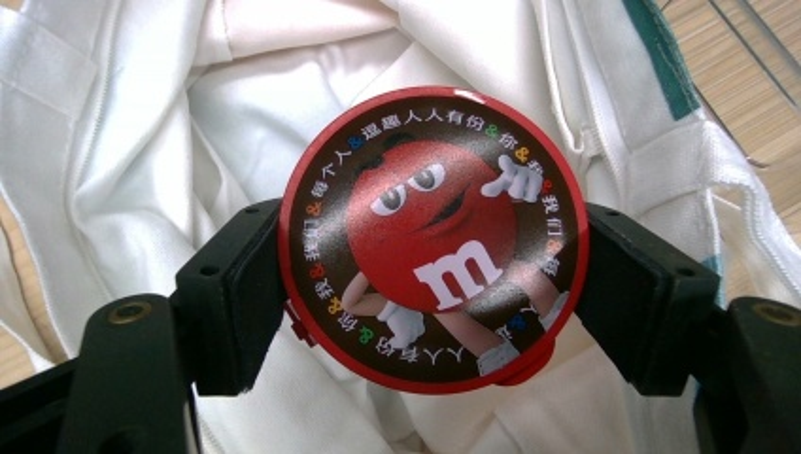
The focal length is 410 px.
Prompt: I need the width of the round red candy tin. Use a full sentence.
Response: A gripper closing on the round red candy tin needs an opening of about 5.8 centimetres.

